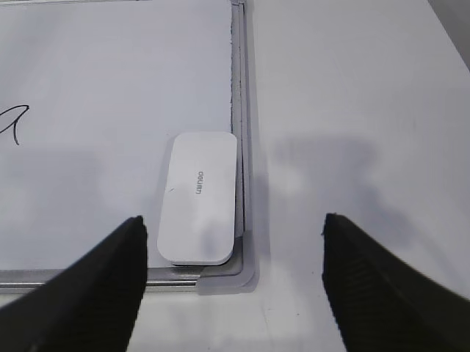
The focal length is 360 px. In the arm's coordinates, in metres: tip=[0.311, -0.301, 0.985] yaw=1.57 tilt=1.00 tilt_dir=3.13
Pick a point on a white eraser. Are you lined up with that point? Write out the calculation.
White eraser: pixel (196, 232)
Spot straight below the gripper: (227, 326)
Offset right in the picture ≈ -0.025 m
Offset up in the picture ≈ 0.064 m
Picture right, in the arm's axes = (cos(yaw), sin(yaw)) = (cos(1.57), sin(1.57)) = (0.001, 1.000)
Picture up, in the arm's axes = (-sin(yaw), cos(yaw)) = (-1.000, 0.001)
Move = offset right * picture right + offset up * picture up = -0.025 * (0.001, 1.000) + 0.064 * (-1.000, 0.001) = (-0.064, -0.025) m
New position = tip + move = (0.311, -0.301) + (-0.064, -0.025) = (0.247, -0.326) m
Length of the move = sqrt((-0.064)^2 + (-0.025)^2) = 0.069 m
Lined up (within 0.02 m)? 0.069 >= 0.02, so no
